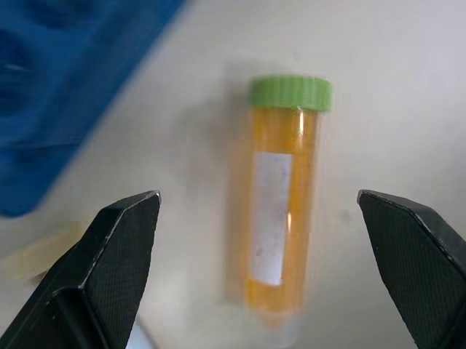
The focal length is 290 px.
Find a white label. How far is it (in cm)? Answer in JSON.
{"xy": [272, 166], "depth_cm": 11.8}
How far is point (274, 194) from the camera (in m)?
0.120
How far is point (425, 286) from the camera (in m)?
0.066
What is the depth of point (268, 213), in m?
0.122
